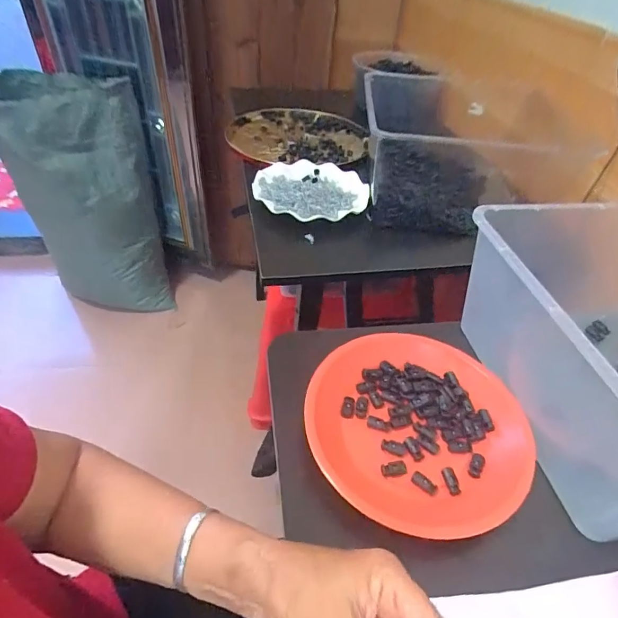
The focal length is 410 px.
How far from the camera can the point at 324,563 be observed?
0.25 metres

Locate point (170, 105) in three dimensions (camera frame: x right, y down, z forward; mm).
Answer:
(-408, -599, 1206)

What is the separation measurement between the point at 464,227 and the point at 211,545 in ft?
1.83

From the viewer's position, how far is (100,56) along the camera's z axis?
3.699ft

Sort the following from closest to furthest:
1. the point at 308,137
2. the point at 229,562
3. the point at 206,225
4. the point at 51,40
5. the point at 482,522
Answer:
the point at 229,562 < the point at 482,522 < the point at 308,137 < the point at 51,40 < the point at 206,225

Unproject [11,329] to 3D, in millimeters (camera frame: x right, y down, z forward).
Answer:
(-1172, 80, 1616)

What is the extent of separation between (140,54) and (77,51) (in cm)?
21.6

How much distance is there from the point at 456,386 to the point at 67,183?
1.28 m

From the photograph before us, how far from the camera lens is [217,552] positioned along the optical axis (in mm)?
273

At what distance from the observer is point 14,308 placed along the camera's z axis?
1.62 meters

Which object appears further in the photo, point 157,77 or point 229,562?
point 157,77

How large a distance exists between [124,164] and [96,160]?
0.266 ft

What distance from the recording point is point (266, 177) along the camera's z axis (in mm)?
678

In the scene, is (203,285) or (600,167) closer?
(600,167)

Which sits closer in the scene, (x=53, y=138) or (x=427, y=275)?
(x=427, y=275)

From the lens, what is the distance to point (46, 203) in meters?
1.28

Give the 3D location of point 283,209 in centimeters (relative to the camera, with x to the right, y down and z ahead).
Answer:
(-3.8, -14.6, 60.1)

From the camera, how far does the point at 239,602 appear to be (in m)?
0.26

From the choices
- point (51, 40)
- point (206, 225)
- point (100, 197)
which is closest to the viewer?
point (51, 40)

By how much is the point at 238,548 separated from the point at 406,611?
0.352 ft

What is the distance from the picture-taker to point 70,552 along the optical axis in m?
0.33

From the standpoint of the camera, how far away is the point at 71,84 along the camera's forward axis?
3.783 feet

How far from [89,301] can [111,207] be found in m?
0.38
